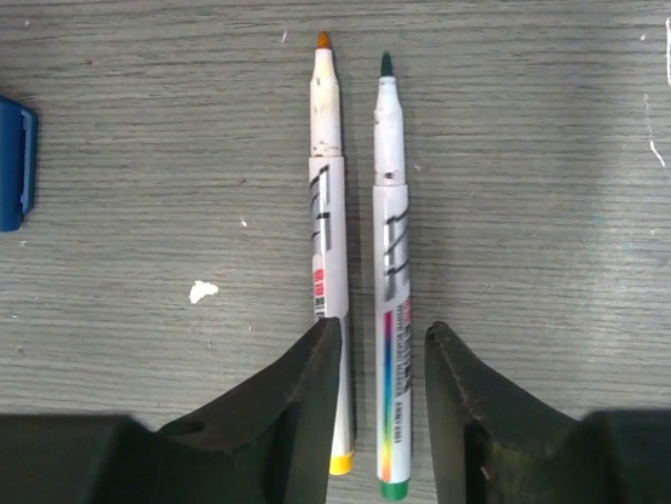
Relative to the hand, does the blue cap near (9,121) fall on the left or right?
left
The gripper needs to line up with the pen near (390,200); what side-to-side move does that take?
3 millimeters right
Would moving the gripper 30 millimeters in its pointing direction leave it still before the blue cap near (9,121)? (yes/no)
yes
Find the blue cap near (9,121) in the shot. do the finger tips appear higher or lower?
lower
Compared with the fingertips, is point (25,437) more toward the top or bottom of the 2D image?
bottom
